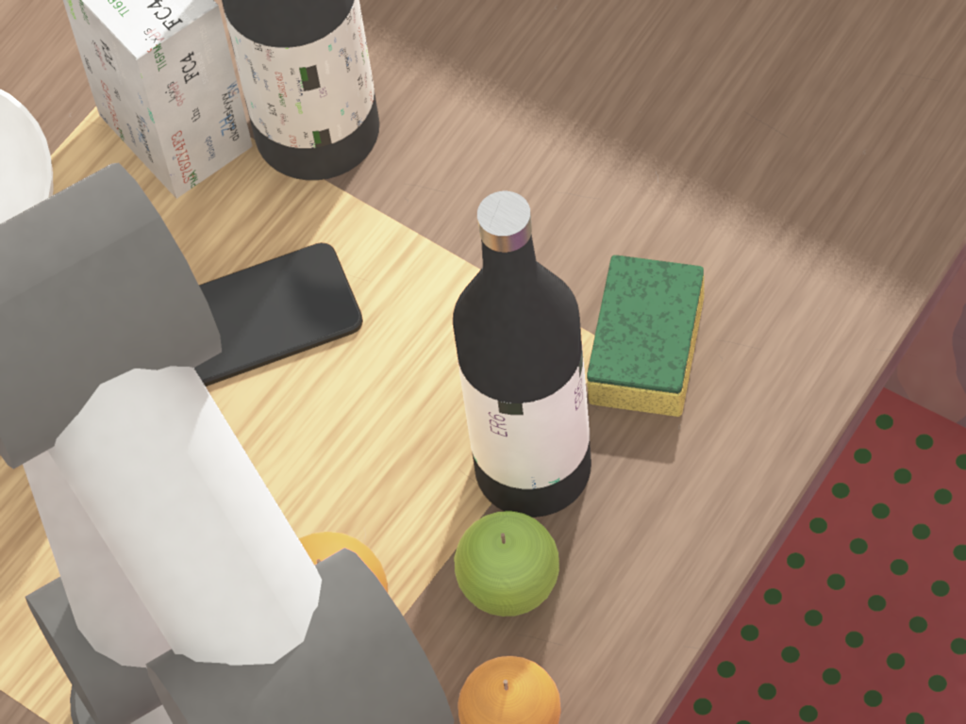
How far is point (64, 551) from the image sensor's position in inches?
59.65

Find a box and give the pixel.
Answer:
(163, 83)

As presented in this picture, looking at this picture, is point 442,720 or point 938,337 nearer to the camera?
point 442,720

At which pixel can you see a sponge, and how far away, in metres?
[645,336], 1.939 metres

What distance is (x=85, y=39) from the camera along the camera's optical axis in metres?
2.00

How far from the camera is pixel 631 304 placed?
1952 mm

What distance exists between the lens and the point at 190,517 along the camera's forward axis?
126.9 centimetres

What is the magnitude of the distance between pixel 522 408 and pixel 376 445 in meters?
0.19

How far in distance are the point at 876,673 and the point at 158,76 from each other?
999 mm

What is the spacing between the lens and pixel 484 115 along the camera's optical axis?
6.823ft

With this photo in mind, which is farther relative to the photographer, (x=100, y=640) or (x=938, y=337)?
(x=938, y=337)

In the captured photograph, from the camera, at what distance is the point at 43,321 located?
123.6 cm

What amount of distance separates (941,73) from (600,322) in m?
0.32

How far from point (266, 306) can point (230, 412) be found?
0.08 meters

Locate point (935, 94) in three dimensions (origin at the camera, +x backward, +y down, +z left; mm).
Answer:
(-2062, -184, -312)

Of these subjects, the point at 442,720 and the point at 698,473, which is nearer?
the point at 442,720

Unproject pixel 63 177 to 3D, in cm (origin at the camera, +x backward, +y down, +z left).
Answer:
(-207.7, -12.8, 29.1)

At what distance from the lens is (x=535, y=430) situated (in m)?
1.82

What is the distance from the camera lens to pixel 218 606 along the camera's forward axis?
1.28m
